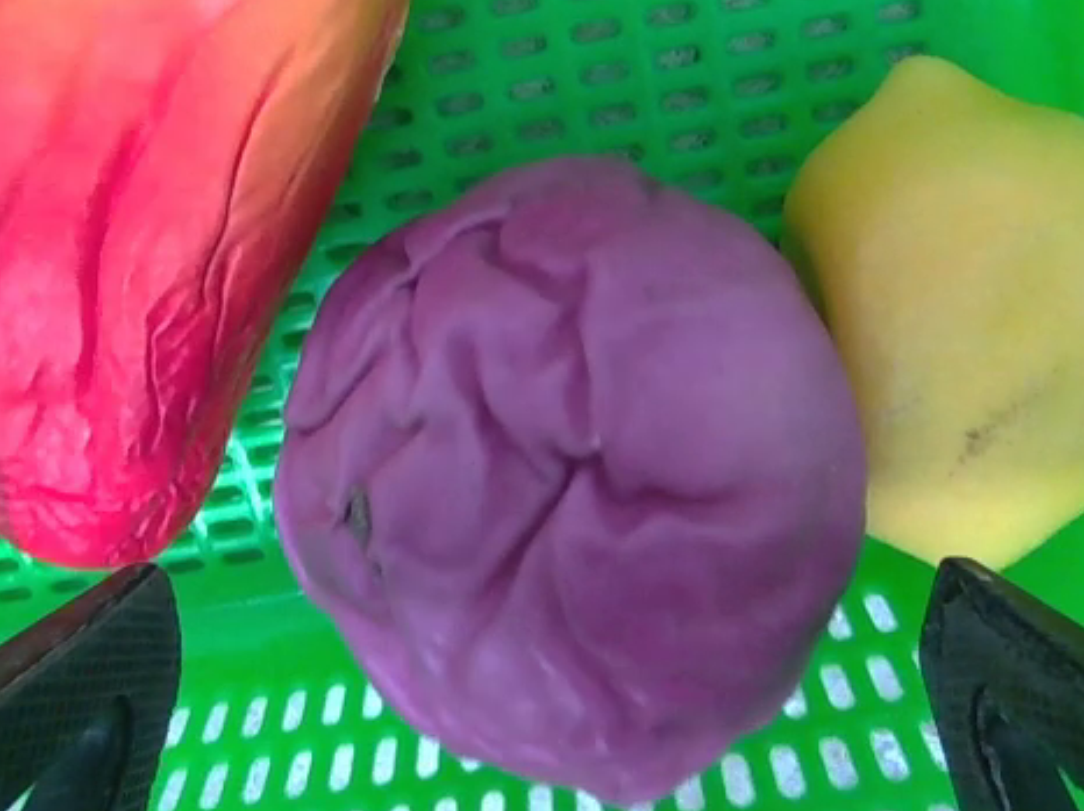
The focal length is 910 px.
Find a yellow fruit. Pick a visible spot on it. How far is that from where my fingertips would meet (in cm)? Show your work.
Where the fingertips would meet: at (549, 612), depth ≈ 9.5 cm
Yellow fruit: at (978, 249), depth ≈ 11.1 cm
Ahead = object depth - fingertip depth = 11.1 - 9.5 = 1.6 cm
Right of the fingertips ≈ 5.3 cm
Down from the fingertips ≈ -3.8 cm
Distance = sqrt(ahead^2 + right^2 + down^2) = sqrt(1.6^2 + 5.3^2 + (-3.8)^2) = 6.7 cm
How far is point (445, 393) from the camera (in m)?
0.096
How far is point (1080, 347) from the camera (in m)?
0.112
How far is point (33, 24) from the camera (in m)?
0.098
